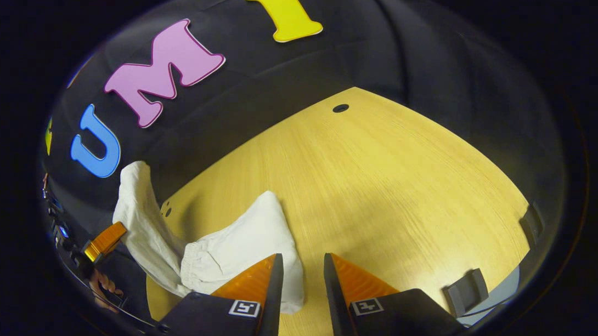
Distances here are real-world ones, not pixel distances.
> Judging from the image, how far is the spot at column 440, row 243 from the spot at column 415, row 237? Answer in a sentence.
The 3D distance between the spot at column 440, row 243 and the spot at column 415, row 237 comes to 0.040 m.
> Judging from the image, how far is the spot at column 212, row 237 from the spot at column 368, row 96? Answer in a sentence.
The 3D distance between the spot at column 212, row 237 and the spot at column 368, row 96 comes to 0.659 m.
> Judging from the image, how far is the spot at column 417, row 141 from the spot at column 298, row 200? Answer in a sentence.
The 3D distance between the spot at column 417, row 141 and the spot at column 298, row 200 comes to 0.281 m.
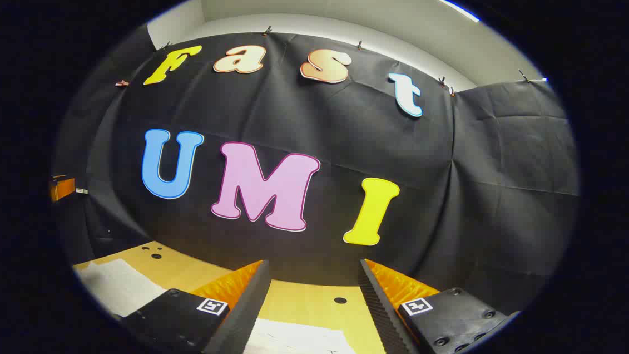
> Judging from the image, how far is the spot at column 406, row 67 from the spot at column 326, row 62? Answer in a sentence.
The 3D distance between the spot at column 406, row 67 and the spot at column 326, row 62 comes to 0.518 m.
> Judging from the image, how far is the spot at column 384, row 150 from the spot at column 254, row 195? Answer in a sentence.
The 3D distance between the spot at column 384, row 150 and the spot at column 254, row 195 comes to 0.563 m.
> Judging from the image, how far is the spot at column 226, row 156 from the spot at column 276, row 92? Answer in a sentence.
The 3D distance between the spot at column 226, row 156 and the spot at column 276, row 92 comes to 0.350 m.
